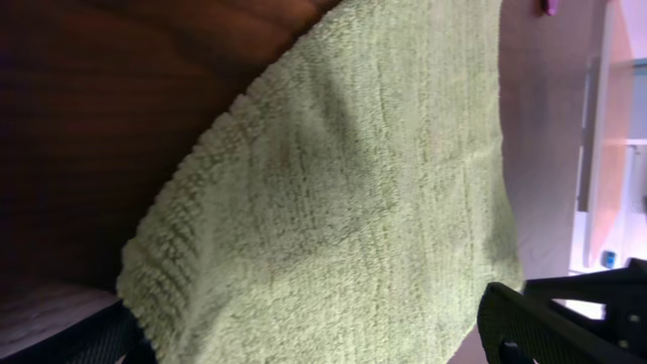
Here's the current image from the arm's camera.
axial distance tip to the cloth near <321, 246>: 4.1 cm
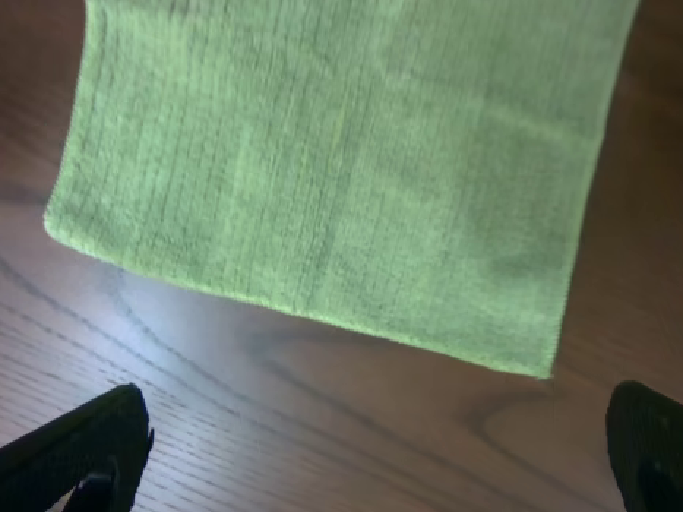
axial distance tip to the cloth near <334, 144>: 20.5 cm
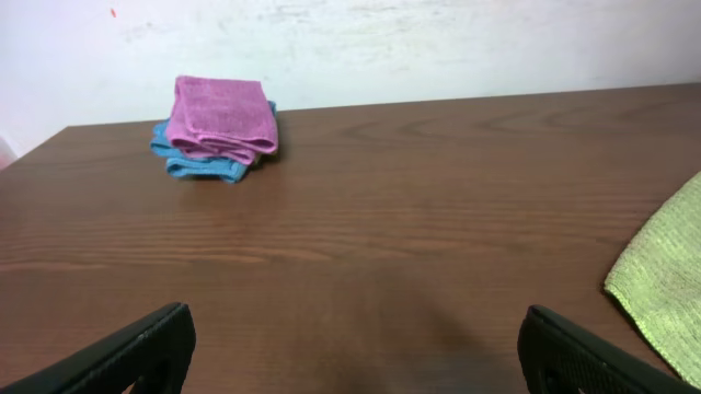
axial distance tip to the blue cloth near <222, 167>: 34.1 cm
